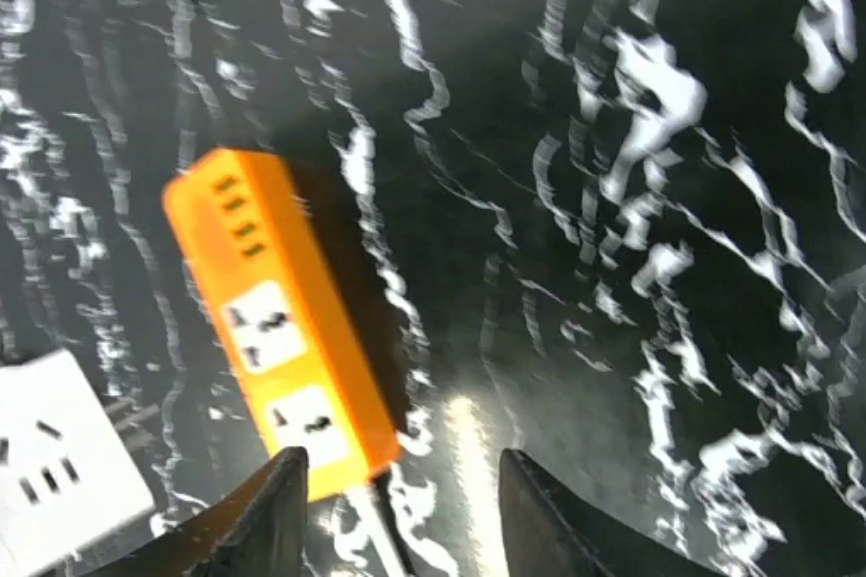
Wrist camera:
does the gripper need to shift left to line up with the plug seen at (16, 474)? Yes.
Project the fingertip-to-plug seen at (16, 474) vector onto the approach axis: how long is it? 0.026 meters.
